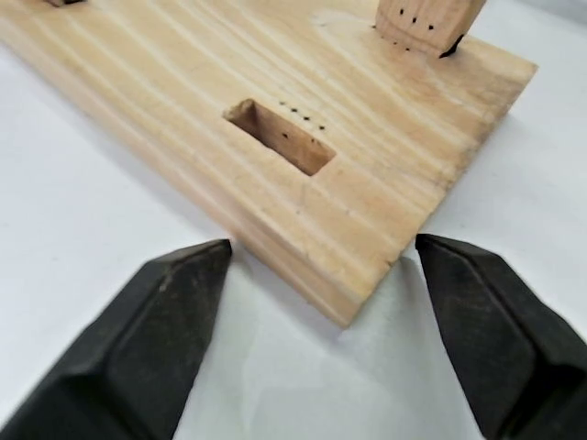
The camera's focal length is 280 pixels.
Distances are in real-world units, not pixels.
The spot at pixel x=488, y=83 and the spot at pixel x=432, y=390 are 12.8 cm apart.
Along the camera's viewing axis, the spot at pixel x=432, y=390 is 8.5 cm out.
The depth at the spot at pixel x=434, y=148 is 9.6 cm.
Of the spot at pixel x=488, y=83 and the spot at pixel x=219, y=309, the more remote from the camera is the spot at pixel x=488, y=83.
